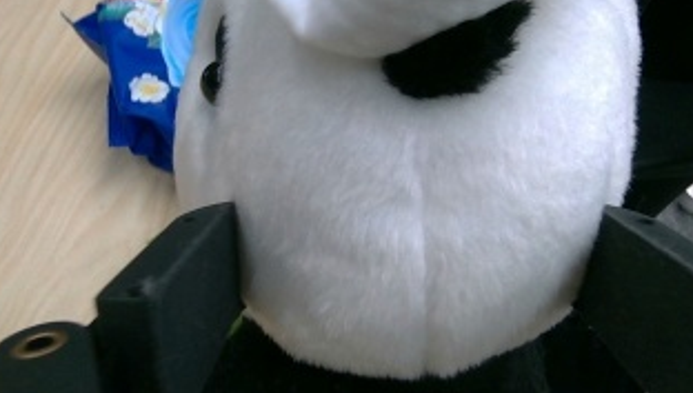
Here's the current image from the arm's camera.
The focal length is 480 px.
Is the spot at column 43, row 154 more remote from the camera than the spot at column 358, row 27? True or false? True.
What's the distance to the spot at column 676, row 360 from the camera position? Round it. 7 centimetres.
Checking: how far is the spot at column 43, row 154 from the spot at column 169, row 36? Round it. 10 centimetres.
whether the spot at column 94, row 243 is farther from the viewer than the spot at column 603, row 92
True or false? True.
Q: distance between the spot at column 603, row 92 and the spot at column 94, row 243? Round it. 26 centimetres.
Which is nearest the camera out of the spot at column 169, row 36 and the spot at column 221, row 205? The spot at column 221, row 205.
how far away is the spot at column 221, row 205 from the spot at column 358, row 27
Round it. 4 centimetres.
